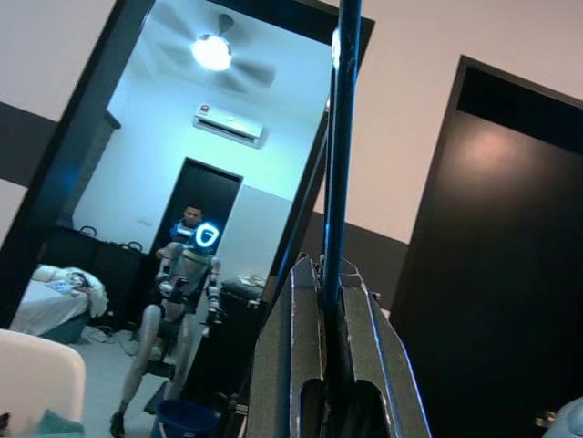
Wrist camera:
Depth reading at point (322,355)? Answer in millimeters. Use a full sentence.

The image puts point (322,355) at a depth of 69 millimeters.

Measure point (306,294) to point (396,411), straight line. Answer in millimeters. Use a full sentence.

Point (306,294) and point (396,411) sit about 29 millimeters from each other.

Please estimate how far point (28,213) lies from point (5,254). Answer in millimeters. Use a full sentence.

The estimated distance from point (5,254) to point (28,213) is 121 millimeters.

